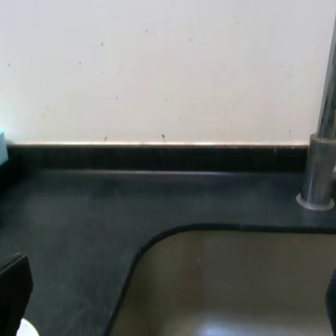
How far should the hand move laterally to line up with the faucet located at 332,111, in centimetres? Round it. 18 cm right
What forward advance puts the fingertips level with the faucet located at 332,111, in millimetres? 285 mm
